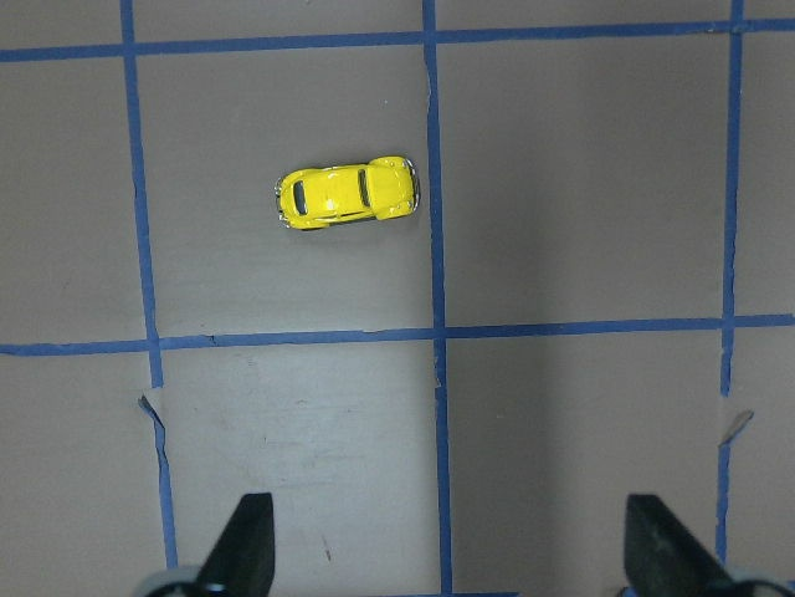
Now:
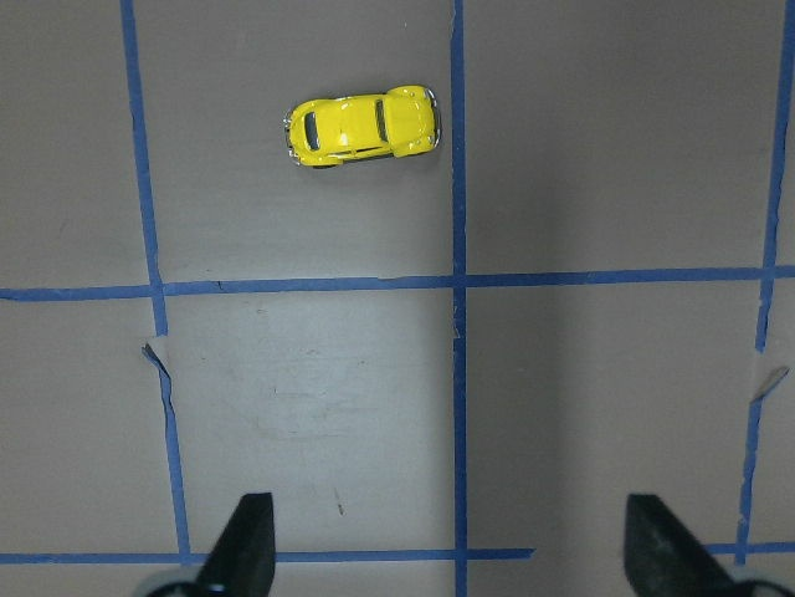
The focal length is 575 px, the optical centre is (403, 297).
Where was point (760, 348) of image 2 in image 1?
[725, 394]
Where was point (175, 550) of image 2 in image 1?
out of view
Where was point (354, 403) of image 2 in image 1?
[341, 451]
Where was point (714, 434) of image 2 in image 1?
[686, 477]
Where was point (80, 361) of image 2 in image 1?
[78, 413]
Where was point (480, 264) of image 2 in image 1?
[458, 317]
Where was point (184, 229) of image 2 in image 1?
[180, 287]
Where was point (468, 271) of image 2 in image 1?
[448, 324]
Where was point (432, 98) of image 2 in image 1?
[411, 167]
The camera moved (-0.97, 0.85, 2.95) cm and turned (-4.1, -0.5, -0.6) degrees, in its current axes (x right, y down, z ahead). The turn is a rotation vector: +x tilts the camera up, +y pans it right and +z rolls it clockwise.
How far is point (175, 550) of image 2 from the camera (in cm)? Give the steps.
In image 1: out of view, so can't triangulate
Estimated depth ≈ 50.4 cm
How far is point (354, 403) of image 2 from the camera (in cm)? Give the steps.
In image 1: (341, 451)
Lens distortion: small
With the camera's turn undone = (341, 451) rotated by (4.1, 0.5, 0.6) degrees = (346, 407)
Disparity in x = 346 - 354 = -8 px, too small to triangulate
Estimated depth ≈ 47.6 cm
